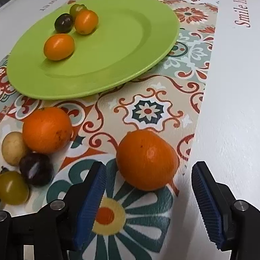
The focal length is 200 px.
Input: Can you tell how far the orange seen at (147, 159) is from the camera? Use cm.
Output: 11.5 cm, roughly.
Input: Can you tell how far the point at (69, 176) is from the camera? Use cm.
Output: 15.3 cm, roughly.
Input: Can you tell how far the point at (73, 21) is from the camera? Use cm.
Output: 25.6 cm, roughly.
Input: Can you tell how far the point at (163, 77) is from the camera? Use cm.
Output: 19.3 cm, roughly.
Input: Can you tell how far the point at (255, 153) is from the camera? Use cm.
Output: 14.0 cm, roughly.
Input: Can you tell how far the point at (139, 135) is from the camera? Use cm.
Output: 12.4 cm, roughly.
